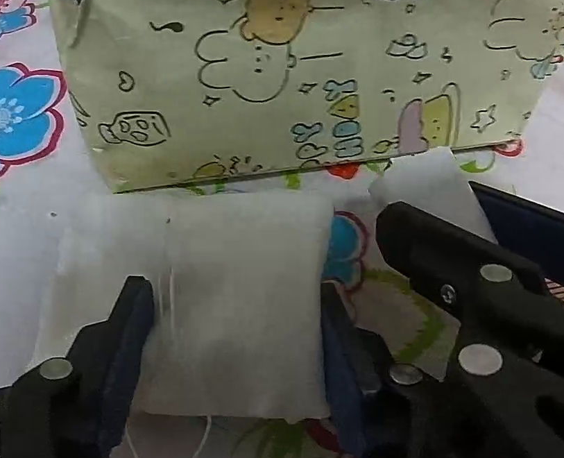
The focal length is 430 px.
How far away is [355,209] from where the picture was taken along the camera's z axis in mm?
164

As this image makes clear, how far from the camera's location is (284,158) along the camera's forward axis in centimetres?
15.7

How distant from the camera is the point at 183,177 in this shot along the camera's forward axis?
0.153 meters

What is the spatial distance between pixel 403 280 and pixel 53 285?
0.119 meters

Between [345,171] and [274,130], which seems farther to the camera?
[345,171]

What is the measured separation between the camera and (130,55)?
101 mm

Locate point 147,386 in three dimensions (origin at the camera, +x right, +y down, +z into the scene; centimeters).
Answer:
(-3.6, 4.4, 10.8)

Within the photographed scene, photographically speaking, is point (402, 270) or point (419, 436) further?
point (402, 270)

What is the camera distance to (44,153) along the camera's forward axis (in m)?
0.167

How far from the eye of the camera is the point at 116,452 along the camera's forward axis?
10.7 cm

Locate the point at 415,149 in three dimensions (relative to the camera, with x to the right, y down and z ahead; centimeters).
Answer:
(5.7, -3.2, 17.3)

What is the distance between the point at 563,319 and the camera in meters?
0.060

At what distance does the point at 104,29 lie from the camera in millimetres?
92

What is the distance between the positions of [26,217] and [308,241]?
4.39 inches

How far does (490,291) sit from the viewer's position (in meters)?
0.073

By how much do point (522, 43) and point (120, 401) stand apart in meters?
0.176

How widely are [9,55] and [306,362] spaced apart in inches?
9.66

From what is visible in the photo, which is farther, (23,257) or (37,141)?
(37,141)

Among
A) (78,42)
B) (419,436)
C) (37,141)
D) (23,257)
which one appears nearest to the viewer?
(419,436)

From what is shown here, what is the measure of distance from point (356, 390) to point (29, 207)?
141 millimetres

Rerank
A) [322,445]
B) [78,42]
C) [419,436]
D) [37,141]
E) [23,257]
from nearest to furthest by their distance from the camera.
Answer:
[419,436] → [78,42] → [322,445] → [23,257] → [37,141]

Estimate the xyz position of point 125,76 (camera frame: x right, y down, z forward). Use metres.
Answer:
(-0.043, -0.042, 0.107)

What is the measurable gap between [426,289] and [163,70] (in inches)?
3.50
